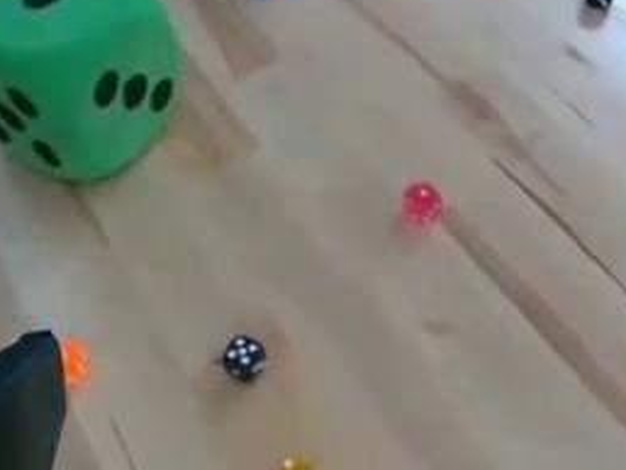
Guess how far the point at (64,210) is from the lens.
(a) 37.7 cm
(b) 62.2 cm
(a)
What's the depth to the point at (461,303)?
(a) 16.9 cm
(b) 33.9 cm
(b)
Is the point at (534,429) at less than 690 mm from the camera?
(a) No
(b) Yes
(b)
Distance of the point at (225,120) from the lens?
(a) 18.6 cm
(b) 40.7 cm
(b)
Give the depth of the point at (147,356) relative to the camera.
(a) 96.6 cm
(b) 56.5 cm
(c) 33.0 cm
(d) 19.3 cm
(c)
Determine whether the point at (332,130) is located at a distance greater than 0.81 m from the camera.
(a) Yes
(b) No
(b)
